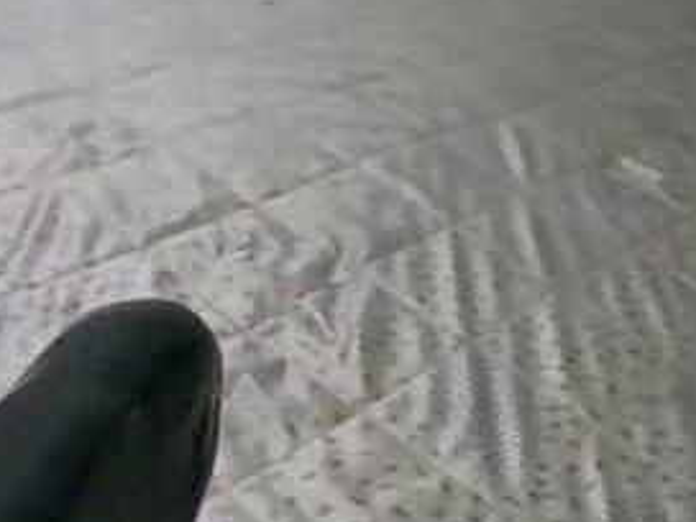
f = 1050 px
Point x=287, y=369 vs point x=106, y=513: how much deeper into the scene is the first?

51.3 centimeters.

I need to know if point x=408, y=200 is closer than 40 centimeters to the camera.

No.

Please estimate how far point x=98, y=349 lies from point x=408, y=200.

66.6 centimeters.

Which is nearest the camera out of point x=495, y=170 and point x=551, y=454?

Point x=551, y=454.

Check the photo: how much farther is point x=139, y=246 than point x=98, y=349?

57.2 centimeters.

